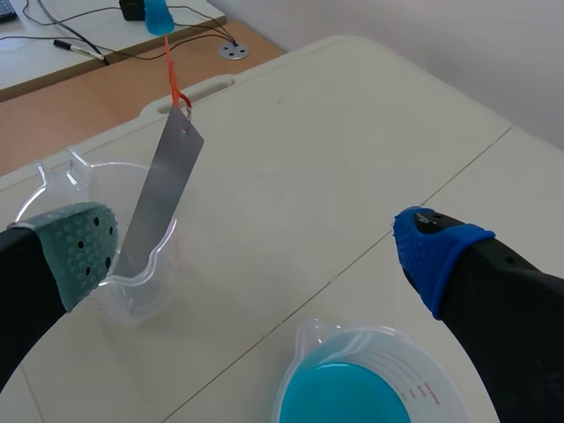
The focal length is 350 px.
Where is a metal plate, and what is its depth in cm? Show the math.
Position in the image: (227, 50)
Edges: (218, 51), (248, 51)
Size in pixels = 248 - 218 = 30 px
Real size: about 7.0 cm
Depth = focal length * real size / size in pixels = 350 * 7.0 / 30 = 81.7 cm
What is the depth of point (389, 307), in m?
0.268
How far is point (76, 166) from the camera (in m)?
0.234
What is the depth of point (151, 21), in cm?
82.2
